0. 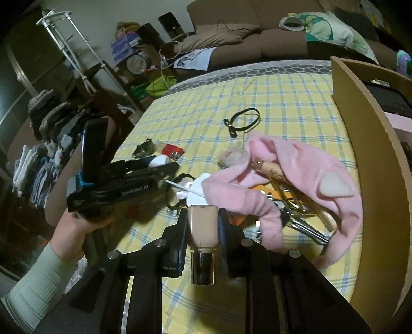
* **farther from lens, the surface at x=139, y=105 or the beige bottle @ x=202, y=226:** The surface at x=139, y=105.
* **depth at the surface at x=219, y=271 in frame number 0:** 5.6 in.
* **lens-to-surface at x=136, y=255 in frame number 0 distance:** 2.9 in.
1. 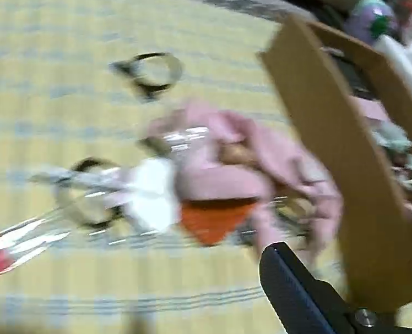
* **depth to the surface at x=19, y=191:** 8.4 in.
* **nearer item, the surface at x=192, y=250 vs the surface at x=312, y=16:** The surface at x=192, y=250.
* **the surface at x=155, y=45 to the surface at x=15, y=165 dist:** 8.9 in.
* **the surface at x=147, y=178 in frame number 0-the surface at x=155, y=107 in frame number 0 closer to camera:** The surface at x=147, y=178 in frame number 0.
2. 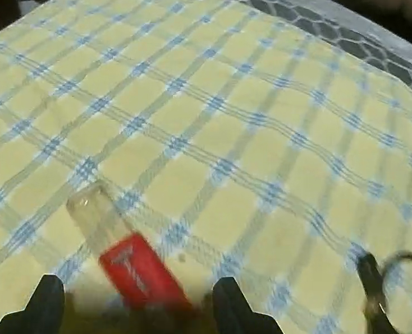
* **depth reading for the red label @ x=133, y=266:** 5.3 in.
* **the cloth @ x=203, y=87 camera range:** 8.8 in.
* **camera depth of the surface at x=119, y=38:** 9.9 in.
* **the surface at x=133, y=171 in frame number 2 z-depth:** 6.9 in.
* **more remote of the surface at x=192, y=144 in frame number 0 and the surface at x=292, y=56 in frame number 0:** The surface at x=292, y=56 in frame number 0.
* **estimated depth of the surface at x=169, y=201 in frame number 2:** 6.6 in.
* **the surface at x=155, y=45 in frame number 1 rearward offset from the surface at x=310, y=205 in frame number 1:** 2.4 in.
